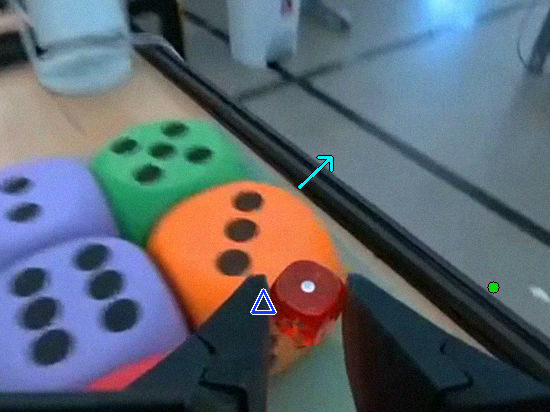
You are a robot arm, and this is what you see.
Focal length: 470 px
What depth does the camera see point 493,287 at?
~133 centimeters
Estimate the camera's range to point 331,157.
~177 centimeters
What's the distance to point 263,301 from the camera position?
~9 centimeters
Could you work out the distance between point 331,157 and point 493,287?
~73 centimeters
